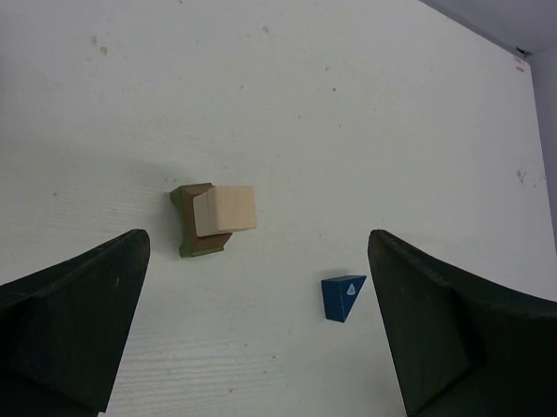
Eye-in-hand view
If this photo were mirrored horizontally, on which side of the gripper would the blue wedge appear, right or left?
Left
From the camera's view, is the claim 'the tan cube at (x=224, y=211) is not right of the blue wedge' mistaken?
No
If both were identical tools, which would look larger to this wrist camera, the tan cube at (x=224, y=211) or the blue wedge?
The tan cube
